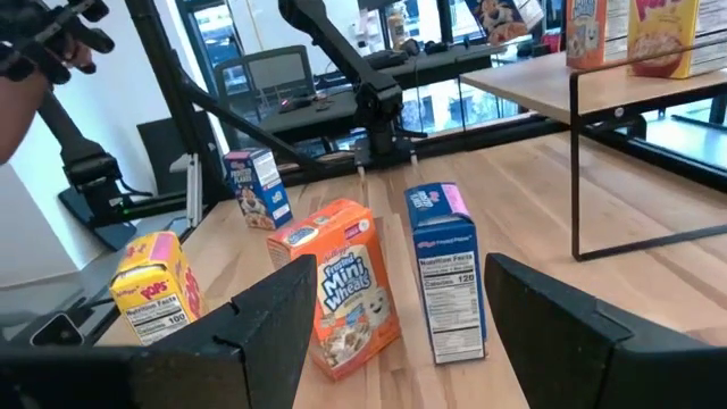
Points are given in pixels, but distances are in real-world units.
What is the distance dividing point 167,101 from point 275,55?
1130 mm

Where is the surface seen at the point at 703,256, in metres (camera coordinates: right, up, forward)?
(0.305, -0.047, 0.337)

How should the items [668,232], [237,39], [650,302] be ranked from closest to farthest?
[650,302] → [668,232] → [237,39]

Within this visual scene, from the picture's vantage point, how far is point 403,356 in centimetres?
30.5

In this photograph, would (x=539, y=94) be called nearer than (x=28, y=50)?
Yes

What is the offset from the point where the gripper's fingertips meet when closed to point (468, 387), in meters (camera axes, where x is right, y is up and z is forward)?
(0.059, -0.113, 0.157)

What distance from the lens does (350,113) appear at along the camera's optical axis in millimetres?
1087

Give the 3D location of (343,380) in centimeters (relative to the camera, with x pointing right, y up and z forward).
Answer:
(-2.3, -13.9, 29.4)

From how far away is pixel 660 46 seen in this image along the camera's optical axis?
0.345 m

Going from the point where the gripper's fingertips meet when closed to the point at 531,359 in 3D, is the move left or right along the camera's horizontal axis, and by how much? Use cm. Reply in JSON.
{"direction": "right", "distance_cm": 2.5}

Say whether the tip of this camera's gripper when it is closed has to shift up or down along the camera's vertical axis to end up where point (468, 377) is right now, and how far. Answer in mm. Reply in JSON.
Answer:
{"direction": "down", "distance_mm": 109}

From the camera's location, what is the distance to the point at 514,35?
53.1 cm

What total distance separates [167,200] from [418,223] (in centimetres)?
73.1

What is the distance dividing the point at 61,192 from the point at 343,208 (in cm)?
325.6

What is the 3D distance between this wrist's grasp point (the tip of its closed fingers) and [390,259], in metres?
0.337

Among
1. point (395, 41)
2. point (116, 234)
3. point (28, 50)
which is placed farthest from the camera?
point (116, 234)

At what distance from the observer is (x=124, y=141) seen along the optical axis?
341.6 cm

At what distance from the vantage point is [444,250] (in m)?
0.240

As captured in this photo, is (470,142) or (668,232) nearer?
(668,232)

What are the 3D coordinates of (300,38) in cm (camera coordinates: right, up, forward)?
(-63.2, 147.7, 324.8)

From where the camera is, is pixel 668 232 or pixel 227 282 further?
pixel 227 282

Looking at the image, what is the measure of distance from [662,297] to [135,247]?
432 mm

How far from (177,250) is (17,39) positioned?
1.230 feet

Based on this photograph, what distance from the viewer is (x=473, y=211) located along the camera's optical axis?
0.508m

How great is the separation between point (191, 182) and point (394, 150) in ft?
1.324

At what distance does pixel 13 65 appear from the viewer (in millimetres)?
450

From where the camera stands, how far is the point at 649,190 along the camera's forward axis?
1.513 ft
